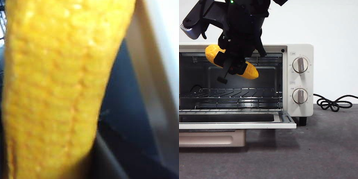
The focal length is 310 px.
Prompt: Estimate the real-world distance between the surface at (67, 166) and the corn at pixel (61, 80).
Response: 2.9 cm

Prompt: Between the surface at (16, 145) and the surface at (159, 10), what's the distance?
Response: 6.4 cm

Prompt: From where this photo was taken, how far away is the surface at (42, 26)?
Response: 8.1 cm

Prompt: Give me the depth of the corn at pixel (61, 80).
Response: 8.7 cm

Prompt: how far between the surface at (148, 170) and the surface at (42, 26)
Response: 4.8 cm

